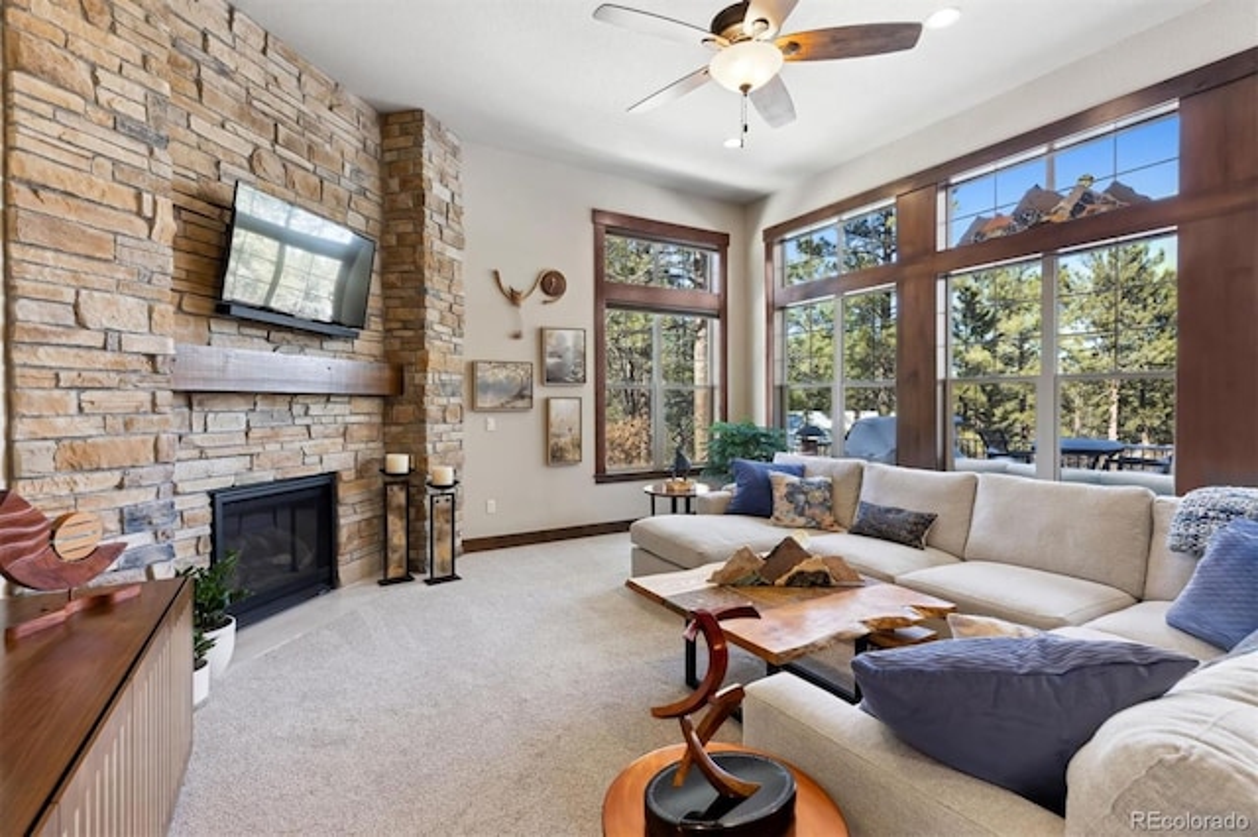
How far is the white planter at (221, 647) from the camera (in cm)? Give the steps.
Edges: (233, 616), (213, 678)
Real size ≈ 29.3 cm
Size in pixels = sqrt((233 - 213)^2 + (678 - 616)^2) = 65 px
Focal length ≈ 600 px
Distance = focal length * real size / size in pixels = 600 * 29.3 / 65 = 270.5 cm
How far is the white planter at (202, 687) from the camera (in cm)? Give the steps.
Edges: (201, 665), (201, 706)
Real size ≈ 16.6 cm
Size in pixels = 706 - 665 = 41 px
Distance = focal length * real size / size in pixels = 600 * 16.6 / 41 = 242.9 cm
